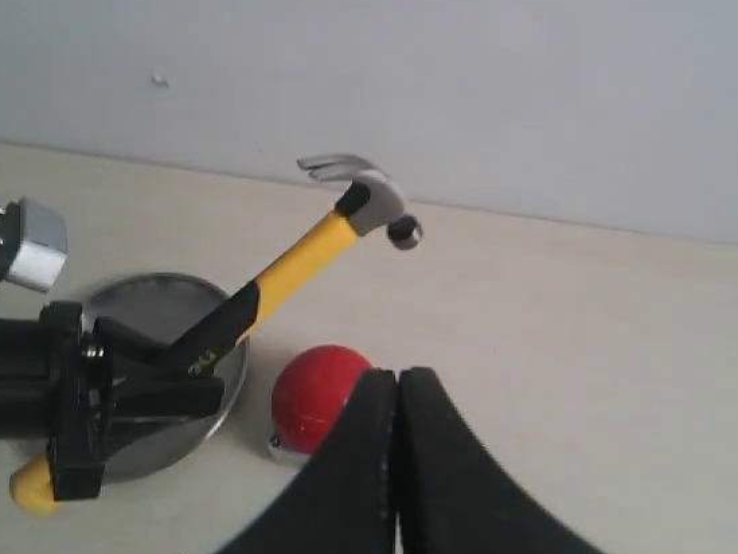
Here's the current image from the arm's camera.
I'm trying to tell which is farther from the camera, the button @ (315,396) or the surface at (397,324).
The surface at (397,324).

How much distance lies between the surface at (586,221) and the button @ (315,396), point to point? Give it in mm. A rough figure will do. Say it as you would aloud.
Three hundred forty-two millimetres.

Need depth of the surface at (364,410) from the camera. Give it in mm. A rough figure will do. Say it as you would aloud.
One hundred millimetres.

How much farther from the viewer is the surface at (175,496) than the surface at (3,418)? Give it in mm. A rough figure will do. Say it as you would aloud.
One hundred ninety-nine millimetres.

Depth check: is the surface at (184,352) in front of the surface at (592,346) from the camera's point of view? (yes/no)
Yes.

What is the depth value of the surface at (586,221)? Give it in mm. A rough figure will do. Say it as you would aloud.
Six hundred seventy-eight millimetres.

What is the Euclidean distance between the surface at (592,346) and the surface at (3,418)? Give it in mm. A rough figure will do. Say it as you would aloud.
Four hundred sixty-two millimetres.

